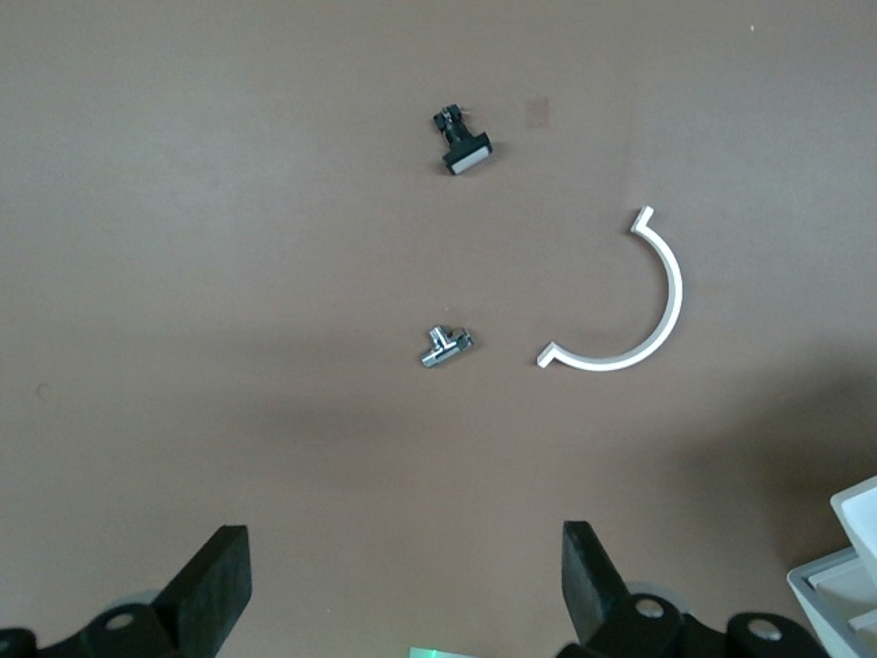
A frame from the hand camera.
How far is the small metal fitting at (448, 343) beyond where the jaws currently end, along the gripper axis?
Approximately 41.2 centimeters.

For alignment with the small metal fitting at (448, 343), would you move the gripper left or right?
Right!

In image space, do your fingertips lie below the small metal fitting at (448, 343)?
Yes.

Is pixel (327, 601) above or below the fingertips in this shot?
Below.

